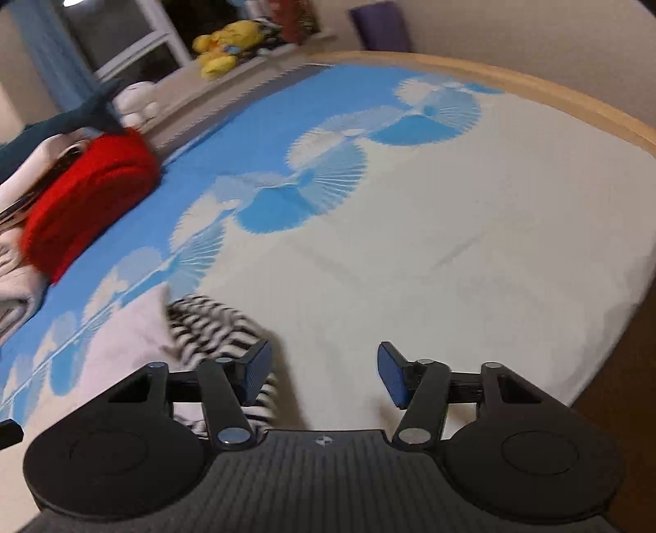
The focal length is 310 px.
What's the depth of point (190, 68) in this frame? 1595 mm.
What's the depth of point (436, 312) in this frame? 288 mm.
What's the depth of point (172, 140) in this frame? 1150 mm.
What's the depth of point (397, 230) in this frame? 373 mm.
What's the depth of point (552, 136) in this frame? 380 mm.
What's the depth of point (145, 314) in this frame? 313 mm.
